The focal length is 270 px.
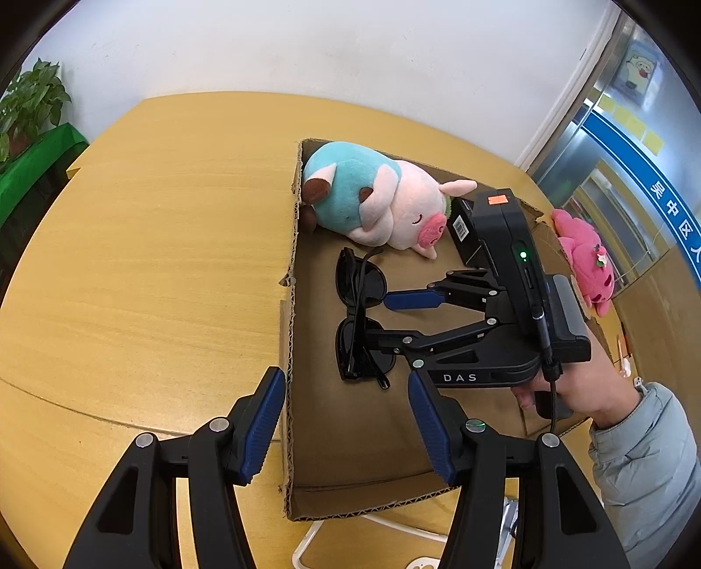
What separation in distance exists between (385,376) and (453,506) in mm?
154

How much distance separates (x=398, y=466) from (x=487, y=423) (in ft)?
0.376

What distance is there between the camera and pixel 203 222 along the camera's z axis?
27.9 centimetres

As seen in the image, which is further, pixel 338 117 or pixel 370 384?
pixel 338 117

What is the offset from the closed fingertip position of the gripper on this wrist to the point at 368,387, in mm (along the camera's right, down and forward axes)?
(19, 40, 96)

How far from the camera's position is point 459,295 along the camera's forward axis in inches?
8.67

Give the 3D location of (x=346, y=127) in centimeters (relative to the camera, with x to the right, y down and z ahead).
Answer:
(-0.1, -39.4, 51.7)

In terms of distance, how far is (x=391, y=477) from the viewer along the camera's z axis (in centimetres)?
19.0

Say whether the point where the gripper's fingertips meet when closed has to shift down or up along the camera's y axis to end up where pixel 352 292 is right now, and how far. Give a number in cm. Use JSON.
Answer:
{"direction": "up", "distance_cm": 4.3}

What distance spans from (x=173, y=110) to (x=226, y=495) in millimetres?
737

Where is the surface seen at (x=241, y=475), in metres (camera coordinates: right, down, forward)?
(-0.031, 0.052, 0.063)

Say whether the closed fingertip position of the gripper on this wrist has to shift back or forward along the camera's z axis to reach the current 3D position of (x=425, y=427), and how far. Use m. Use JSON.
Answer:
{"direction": "back", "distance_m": 0.039}

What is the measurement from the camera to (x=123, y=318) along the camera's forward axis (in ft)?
0.643

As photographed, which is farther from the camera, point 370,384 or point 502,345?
point 370,384

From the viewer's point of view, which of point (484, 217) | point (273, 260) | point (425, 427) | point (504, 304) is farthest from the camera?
point (273, 260)

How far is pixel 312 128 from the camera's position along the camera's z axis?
0.474 meters

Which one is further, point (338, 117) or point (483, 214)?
point (338, 117)

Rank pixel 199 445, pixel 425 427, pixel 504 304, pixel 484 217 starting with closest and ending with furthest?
pixel 199 445, pixel 425 427, pixel 484 217, pixel 504 304

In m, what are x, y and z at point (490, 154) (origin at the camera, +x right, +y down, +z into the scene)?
(0.524, -0.535, 0.772)

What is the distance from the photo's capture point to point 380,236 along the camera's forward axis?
0.915ft

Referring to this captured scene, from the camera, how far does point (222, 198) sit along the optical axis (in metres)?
0.305

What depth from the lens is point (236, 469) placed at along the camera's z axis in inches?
2.50

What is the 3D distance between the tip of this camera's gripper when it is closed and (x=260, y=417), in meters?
0.054

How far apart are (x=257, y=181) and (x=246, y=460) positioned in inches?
14.16

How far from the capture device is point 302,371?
21.9cm

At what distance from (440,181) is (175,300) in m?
0.362

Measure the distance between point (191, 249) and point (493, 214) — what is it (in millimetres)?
281
